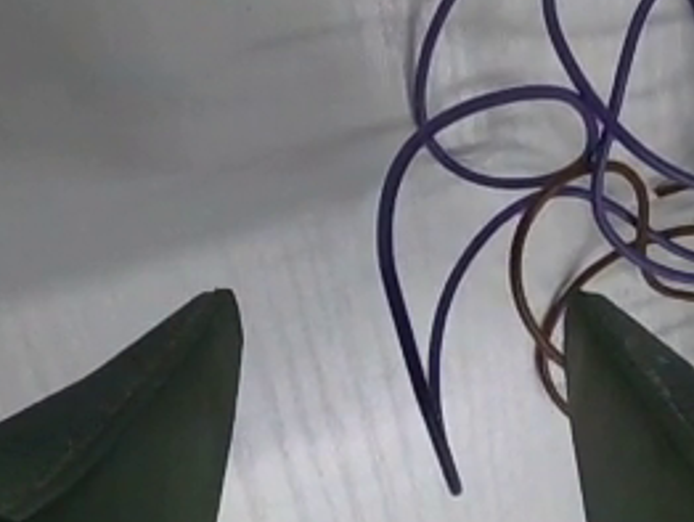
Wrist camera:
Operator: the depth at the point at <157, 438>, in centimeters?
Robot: Somewhere near 10.5cm.
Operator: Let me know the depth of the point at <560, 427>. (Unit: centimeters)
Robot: Roughly 21.1cm.
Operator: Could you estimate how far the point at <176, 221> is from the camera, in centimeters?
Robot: Estimated at 16.8cm.
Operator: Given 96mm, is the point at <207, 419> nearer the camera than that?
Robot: No
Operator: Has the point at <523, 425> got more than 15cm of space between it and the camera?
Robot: Yes
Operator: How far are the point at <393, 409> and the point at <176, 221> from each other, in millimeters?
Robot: I get 58mm.
